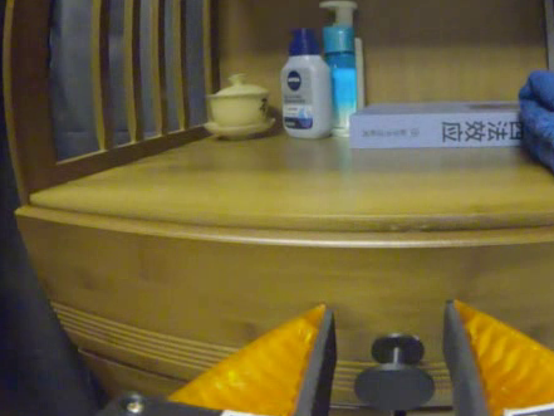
> Depth to point 368,200, please. Give it in millimeters. Roughly is fine. Return JSON.
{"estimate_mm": 217}
> In this image, which is closer: point 167,223 or point 459,69? Return JSON.
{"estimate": "point 167,223"}
> What's the distance to point 422,220 from the camera position, in millimeters? Roughly is fine. Return JSON.
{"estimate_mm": 185}
